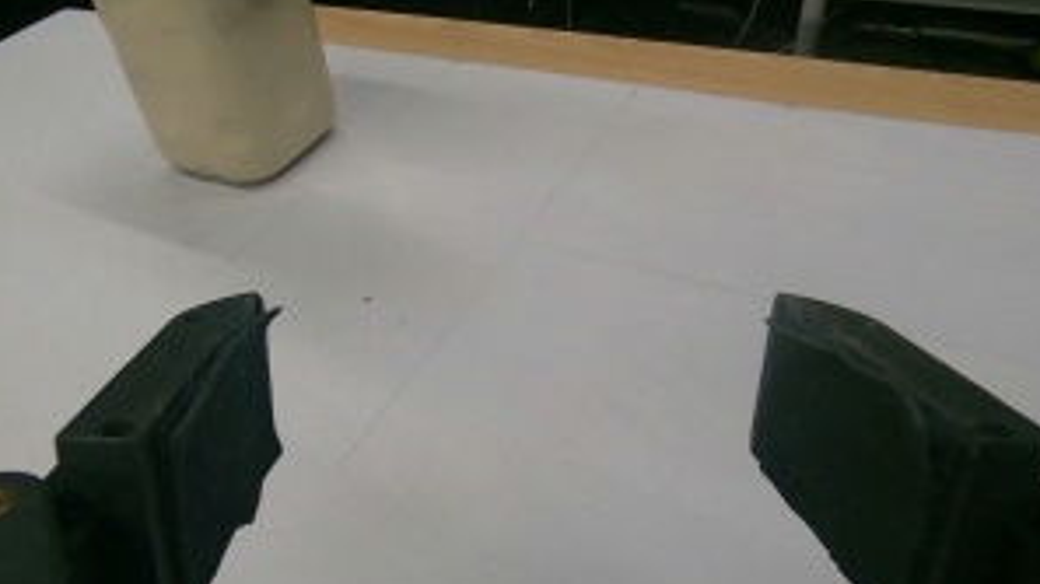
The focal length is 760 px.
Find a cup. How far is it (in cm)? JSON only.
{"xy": [218, 68], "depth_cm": 34.7}
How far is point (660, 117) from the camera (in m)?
0.396
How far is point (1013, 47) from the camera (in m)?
1.680
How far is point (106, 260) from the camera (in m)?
0.367
